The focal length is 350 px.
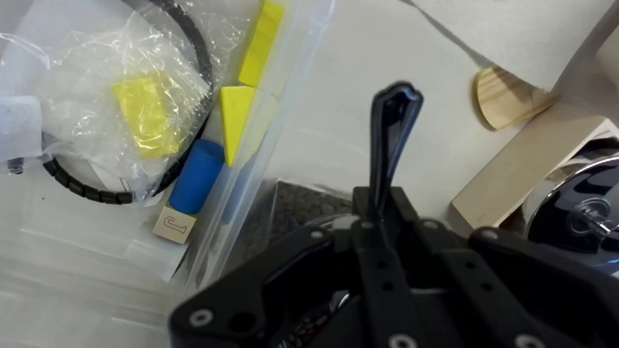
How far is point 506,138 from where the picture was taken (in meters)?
0.340

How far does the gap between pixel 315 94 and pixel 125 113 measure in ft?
0.496

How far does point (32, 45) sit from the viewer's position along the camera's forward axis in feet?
0.786

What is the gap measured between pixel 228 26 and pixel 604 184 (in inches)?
12.94

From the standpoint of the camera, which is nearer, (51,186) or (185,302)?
(185,302)

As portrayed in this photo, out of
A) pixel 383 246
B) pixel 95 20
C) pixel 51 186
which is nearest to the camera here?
pixel 383 246

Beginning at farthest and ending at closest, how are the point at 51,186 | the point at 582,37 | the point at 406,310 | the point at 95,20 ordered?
the point at 51,186 → the point at 582,37 → the point at 95,20 → the point at 406,310

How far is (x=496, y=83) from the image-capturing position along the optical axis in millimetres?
309

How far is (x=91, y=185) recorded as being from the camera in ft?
1.065

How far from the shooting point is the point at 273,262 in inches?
4.13

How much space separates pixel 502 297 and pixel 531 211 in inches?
9.82

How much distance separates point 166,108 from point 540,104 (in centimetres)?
32.1

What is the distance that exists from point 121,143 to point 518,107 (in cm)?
34.4

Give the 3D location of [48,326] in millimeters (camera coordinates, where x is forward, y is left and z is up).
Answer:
(316, 235, -134)

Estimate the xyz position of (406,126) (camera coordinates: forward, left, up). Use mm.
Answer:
(144, -38, 20)

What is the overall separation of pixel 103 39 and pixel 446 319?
28.1 cm

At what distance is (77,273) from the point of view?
371mm

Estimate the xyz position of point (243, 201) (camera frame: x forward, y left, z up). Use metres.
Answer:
(0.222, 0.043, -0.016)

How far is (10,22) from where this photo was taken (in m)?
0.242

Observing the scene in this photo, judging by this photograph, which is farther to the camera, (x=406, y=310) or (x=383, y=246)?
(x=383, y=246)

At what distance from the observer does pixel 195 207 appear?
1.027 ft

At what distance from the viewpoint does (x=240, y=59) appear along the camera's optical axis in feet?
0.910

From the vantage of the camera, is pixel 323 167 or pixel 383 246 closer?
pixel 383 246
